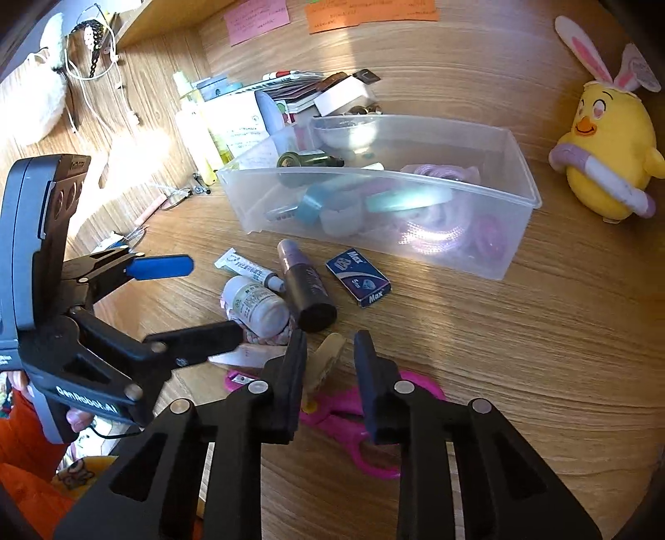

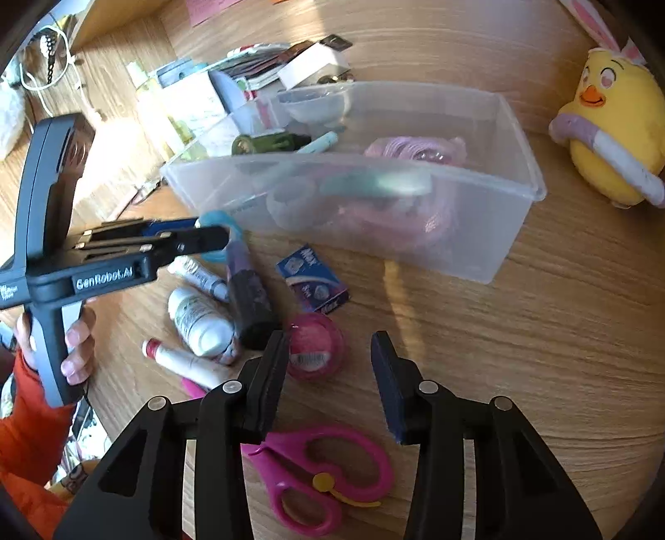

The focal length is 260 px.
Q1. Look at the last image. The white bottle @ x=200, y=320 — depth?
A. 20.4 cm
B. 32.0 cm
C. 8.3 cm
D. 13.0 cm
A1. D

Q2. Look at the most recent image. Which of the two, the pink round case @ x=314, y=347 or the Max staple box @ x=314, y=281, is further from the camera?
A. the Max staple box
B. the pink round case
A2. A

